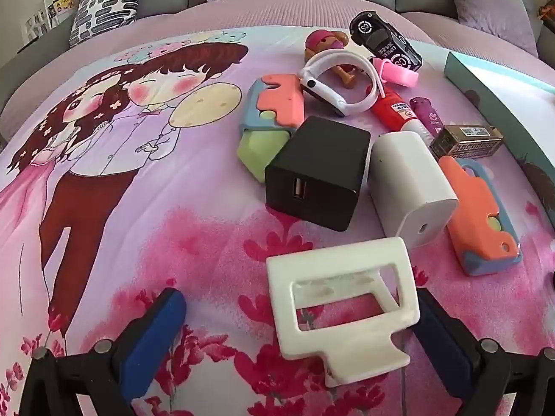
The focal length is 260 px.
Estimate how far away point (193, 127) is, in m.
0.17
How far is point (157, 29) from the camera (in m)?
0.43
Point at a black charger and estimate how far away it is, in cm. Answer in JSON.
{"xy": [317, 173], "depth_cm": 10.8}
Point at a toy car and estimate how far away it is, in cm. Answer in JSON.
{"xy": [385, 39], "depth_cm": 16.8}
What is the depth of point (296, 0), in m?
0.48
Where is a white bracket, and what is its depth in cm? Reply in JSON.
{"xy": [338, 306], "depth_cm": 10.1}
